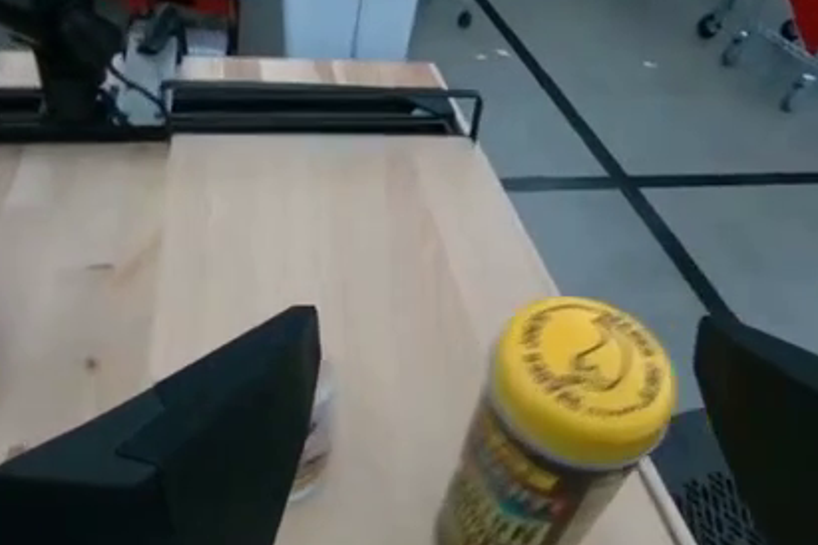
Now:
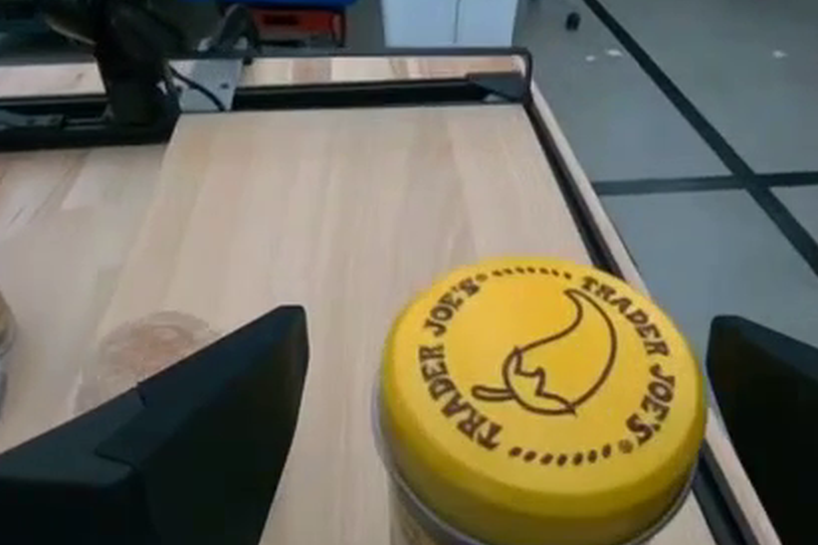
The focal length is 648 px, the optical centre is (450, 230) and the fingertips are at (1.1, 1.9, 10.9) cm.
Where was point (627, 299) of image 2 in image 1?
[628, 323]
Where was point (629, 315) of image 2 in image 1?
[630, 333]
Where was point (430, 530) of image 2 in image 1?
[532, 457]
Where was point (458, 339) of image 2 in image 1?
[548, 349]
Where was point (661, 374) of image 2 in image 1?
[651, 366]
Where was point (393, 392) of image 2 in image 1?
[509, 380]
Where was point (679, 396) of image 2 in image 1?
[662, 378]
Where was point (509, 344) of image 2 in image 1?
[574, 352]
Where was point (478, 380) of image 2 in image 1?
[563, 372]
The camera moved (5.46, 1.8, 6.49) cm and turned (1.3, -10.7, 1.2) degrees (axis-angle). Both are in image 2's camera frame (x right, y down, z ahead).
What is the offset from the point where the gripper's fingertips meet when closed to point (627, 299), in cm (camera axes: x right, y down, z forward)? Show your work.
In image 1: (628, 323)
Lens distortion: small
Corrected for the turn = (628, 323) rotated by (-1.3, 10.7, -1.2) degrees = (770, 340)
Parallax in x = 770 - 627 = 143 px
Pixels from centre = 770 - 450 = 320 px
Depth = (focal length * move right - pixels from centre * move ahead) / parallax = (648 * 5.46 - 320 * 6.49) / 143 = (3538.08 - 2076.8) / 143 = 1461.28 / 143 = 10.2 cm
Right of the camera = (x - centre x) * depth / focal length = (627 - 450) * 10.2 / 648 = 2.8 cm
Down from the camera = (y - centre y) * depth / focal length = (299 - 230) * 10.2 / 648 = 1.1 cm
Offset = (right, down, depth) - fingertips = (2.8, 1.1, 10.2) - (1.1, 1.9, 10.9) = (1.7, -0.8, -0.7) cm
Is that point where the fingertips would close? yes
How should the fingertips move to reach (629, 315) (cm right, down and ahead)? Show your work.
In image 1: (630, 333)
Lens distortion: small
Corrected for the turn = (630, 333) rotated by (-1.3, 10.7, -1.2) degrees = (773, 351)
Parallax in x = 773 - 629 = 144 px
Pixels from centre = 773 - 450 = 323 px
Depth = (focal length * move right - pixels from centre * move ahead) / parallax = (648 * 5.46 - 323 * 6.49) / 144 = (3538.08 - 2096.27) / 144 = 1441.81 / 144 = 10.0 cm
Right of the camera = (x - centre x) * depth / focal length = (629 - 450) * 10.0 / 648 = 2.8 cm
Down from the camera = (y - centre y) * depth / focal length = (315 - 230) * 10.0 / 648 = 1.3 cm
Offset = (right, down, depth) - fingertips = (2.8, 1.3, 10.0) - (1.1, 1.9, 10.9) = (1.7, -0.6, -0.9) cm
Is that point where the fingertips would close? yes
